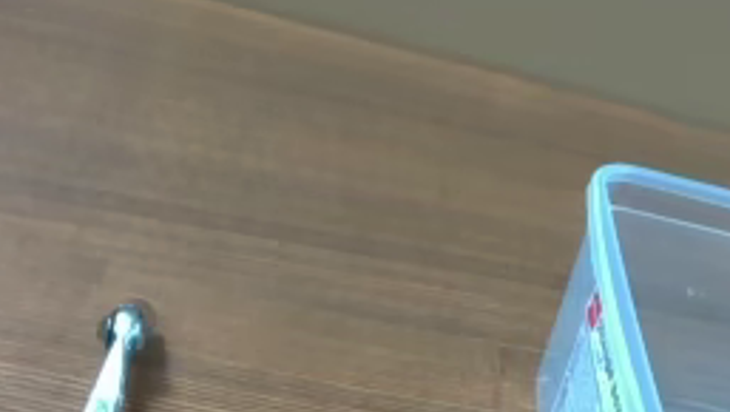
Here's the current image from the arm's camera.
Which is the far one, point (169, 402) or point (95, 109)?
point (95, 109)

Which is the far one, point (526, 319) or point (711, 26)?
point (711, 26)

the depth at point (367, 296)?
15.5 inches

